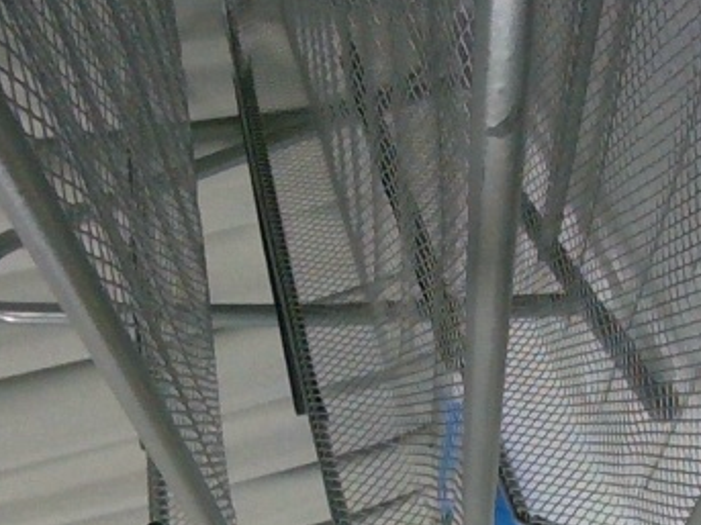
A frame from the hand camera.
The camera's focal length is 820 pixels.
which one is more distant the spot at (97, 293) or the spot at (530, 493) The spot at (530, 493).
Compared with the spot at (581, 242), is the spot at (56, 399) closer to the camera? No.
In this picture, how far from the camera is the spot at (70, 487)? A rough figure will do. About 0.70 m.
How far is the spot at (581, 242) located from the spot at (70, 487)? A rough figure will do. About 0.54 m.
Estimate how far the spot at (97, 293) lies from the spot at (219, 80) in the physical scene. A rough figure will do. About 0.35 m.
Now find how far the spot at (530, 493) is from the spot at (56, 399). A rough figure will do. About 0.46 m.
